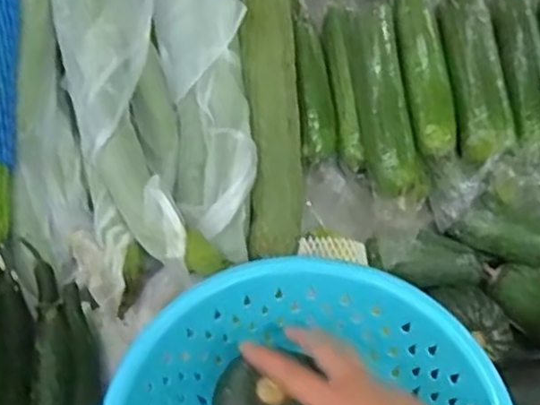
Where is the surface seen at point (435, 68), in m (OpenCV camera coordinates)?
(0.176, -0.138, 0.750)

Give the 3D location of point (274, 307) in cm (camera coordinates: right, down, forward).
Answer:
(0.4, 9.6, 59.5)

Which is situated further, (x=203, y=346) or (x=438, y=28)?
(x=438, y=28)

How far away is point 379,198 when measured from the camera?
0.720m

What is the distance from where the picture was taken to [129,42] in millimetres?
700

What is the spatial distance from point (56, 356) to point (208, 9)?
1.296ft

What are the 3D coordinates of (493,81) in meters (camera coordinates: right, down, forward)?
(0.233, -0.122, 0.736)

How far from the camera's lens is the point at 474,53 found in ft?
2.443

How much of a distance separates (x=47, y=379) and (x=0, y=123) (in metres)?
0.262

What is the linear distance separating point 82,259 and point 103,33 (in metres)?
0.224

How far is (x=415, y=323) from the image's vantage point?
56.0 cm

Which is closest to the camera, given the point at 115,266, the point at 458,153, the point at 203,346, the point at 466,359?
the point at 466,359

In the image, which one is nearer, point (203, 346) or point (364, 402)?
point (364, 402)

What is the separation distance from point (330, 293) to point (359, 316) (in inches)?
1.36

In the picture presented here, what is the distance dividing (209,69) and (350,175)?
0.193 m

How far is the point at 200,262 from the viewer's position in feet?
2.112

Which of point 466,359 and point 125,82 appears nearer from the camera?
point 466,359

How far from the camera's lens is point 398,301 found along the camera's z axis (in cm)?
55.8

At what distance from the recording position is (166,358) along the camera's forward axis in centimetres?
55.3

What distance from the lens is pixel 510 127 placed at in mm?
722

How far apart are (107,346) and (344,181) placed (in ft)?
1.100

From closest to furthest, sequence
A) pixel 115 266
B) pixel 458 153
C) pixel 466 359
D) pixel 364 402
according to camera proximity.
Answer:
pixel 364 402 → pixel 466 359 → pixel 115 266 → pixel 458 153

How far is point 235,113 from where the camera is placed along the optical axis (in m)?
0.720
